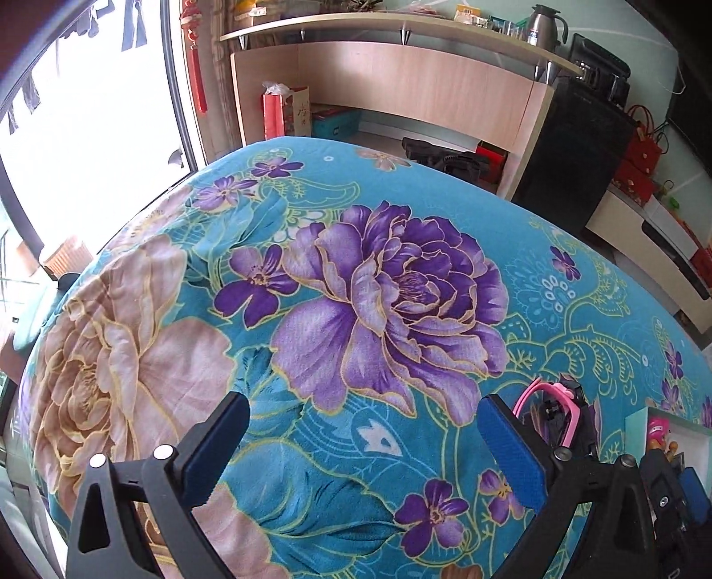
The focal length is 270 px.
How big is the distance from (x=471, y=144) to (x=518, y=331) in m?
1.407

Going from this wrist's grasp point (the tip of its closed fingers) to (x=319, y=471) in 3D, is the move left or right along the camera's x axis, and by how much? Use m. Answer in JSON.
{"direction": "left", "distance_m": 0.023}

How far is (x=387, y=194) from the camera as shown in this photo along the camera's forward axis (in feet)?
0.914

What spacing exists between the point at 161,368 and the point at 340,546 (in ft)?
0.544

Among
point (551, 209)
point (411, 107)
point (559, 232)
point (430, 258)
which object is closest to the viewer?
point (430, 258)

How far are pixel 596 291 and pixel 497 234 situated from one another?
13.7 cm

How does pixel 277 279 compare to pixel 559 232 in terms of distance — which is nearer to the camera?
pixel 277 279

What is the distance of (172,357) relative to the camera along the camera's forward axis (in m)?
0.162

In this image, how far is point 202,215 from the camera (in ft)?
0.787

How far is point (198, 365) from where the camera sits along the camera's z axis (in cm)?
16.3

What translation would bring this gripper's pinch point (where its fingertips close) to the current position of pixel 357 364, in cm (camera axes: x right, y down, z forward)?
(-0.3, -0.3, 4.5)

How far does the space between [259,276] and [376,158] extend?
239mm

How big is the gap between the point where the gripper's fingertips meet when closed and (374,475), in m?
0.057

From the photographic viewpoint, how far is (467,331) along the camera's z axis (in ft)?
0.639

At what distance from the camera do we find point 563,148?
2.305 feet

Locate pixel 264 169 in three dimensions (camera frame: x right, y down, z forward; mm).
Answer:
(-123, -184, 298)

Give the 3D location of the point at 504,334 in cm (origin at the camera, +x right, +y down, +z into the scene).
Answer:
(11.2, 1.6, 19.2)

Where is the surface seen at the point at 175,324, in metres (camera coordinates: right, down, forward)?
(-0.142, 0.008, 0.175)

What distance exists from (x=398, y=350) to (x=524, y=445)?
0.383 feet

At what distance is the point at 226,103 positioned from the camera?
89.6 centimetres

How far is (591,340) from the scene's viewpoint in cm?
19.2

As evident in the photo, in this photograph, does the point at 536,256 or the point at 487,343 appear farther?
the point at 536,256

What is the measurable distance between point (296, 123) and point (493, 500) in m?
1.396

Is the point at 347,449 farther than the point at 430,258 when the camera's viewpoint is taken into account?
No

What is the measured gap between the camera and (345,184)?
0.936 ft

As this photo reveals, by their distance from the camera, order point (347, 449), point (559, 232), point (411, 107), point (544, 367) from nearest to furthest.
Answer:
point (347, 449) → point (544, 367) → point (559, 232) → point (411, 107)

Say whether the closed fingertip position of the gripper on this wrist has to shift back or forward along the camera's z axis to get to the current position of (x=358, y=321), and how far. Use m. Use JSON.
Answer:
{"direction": "forward", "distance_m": 0.060}
